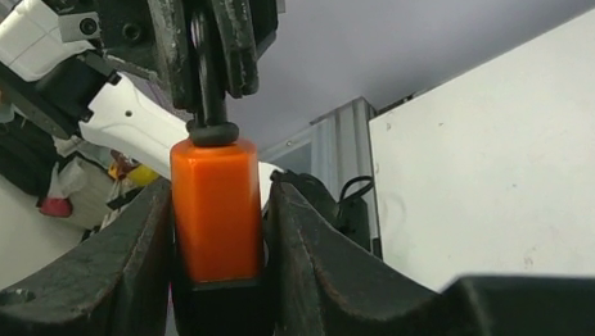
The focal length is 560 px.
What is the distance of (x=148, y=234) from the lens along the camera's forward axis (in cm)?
10.0

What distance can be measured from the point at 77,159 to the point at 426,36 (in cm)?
215.5

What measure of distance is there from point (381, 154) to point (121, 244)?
0.65m

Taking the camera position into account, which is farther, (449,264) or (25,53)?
(449,264)

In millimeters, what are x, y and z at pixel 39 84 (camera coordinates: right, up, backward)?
(-238, 77, -486)

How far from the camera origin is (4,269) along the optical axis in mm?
2413

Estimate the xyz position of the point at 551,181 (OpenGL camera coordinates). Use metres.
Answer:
(0.235, -0.011, -0.553)

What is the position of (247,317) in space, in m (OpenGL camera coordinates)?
(-0.012, -0.034, -0.129)

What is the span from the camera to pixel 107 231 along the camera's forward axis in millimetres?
100

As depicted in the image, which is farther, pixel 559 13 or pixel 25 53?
pixel 559 13

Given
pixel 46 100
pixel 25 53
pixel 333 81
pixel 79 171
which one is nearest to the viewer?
pixel 25 53

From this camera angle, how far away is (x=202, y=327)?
12.7 cm

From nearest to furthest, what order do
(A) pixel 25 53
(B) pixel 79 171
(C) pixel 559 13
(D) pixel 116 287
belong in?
(D) pixel 116 287, (A) pixel 25 53, (C) pixel 559 13, (B) pixel 79 171

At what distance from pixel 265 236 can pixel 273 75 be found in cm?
67.2

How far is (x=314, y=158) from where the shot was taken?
0.80 meters

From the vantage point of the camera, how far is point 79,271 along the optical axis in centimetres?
8.1

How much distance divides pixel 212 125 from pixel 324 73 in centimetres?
67.4

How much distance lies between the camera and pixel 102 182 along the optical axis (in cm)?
257.3

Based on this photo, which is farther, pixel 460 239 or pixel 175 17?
pixel 460 239

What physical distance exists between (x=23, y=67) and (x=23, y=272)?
7.699 ft

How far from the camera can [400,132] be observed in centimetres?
72.7

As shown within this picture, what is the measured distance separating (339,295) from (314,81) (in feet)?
2.40

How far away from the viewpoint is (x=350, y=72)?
78.0cm
